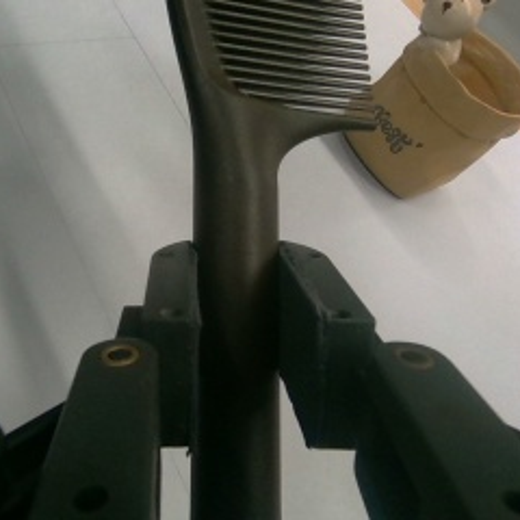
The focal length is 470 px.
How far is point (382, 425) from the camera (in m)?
0.061
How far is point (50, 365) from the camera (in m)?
0.188
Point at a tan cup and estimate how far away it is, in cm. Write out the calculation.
Pixel: (449, 109)
Edge pixels: (393, 67), (480, 154)
Apparent span = √((480 - 393)² + (154 - 67)²) = 123 px
Real span ≈ 7.0 cm
Depth = focal length · real span / apparent span = 470 · 7.0 / 123 = 26.7 cm
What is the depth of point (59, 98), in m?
0.256
